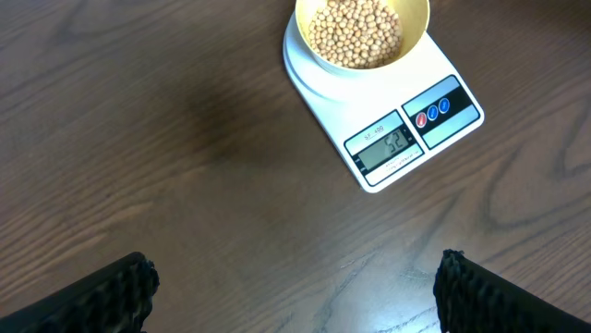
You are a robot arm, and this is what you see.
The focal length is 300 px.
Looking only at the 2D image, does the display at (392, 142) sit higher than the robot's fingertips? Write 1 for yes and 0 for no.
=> 1
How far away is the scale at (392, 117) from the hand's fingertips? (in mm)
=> Approx. 253 mm
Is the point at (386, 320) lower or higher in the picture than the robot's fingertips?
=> Lower
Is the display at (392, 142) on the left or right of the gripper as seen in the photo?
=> Right
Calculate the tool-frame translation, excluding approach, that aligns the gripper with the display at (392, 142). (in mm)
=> Right: 99 mm, then down: 43 mm
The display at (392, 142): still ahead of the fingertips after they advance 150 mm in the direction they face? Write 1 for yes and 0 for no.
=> 1
